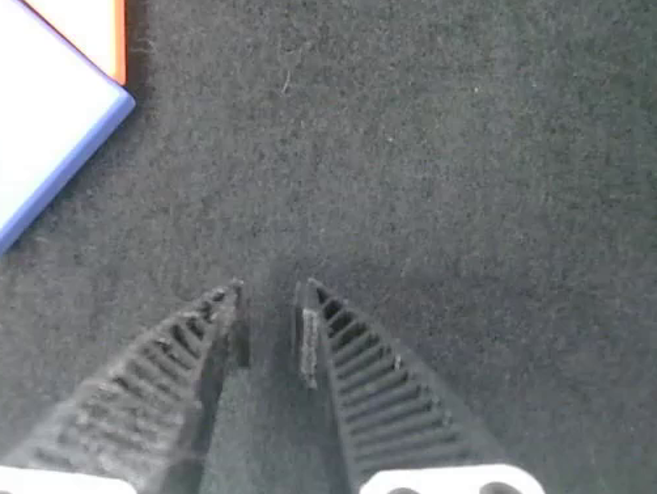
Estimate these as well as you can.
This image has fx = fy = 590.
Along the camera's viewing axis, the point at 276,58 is 14.5 centimeters out.
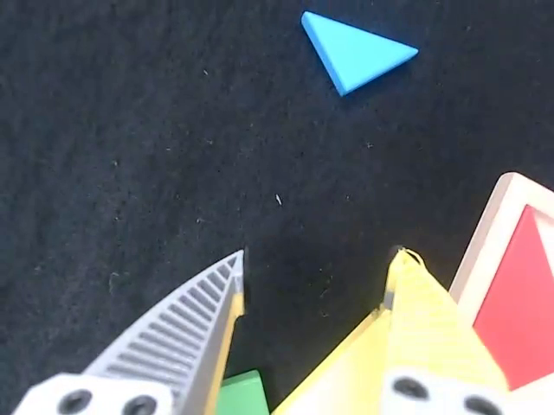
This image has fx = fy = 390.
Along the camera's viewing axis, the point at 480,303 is 15.3 centimeters out.
